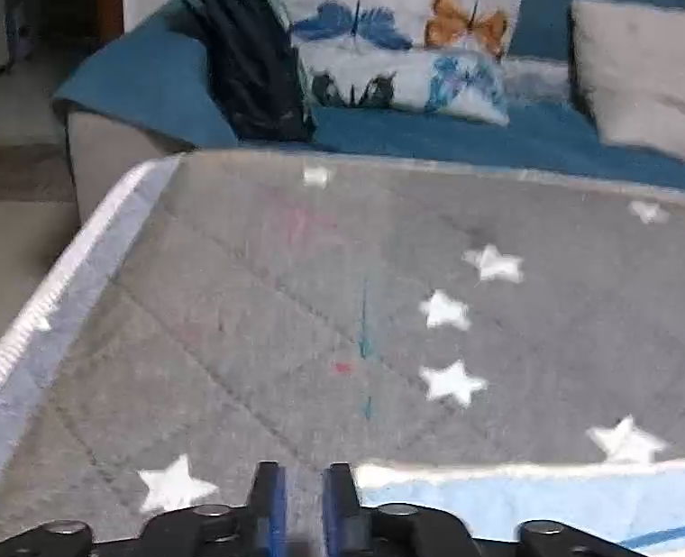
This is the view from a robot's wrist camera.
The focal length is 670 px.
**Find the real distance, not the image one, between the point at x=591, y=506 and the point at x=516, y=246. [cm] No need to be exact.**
around 18 centimetres

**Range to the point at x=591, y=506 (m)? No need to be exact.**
around 0.19 metres

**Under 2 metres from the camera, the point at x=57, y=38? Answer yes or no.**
no

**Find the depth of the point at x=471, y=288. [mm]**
around 310 millimetres

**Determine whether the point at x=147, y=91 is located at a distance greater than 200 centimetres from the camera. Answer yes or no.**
no

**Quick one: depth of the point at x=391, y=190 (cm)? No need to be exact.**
around 39 centimetres

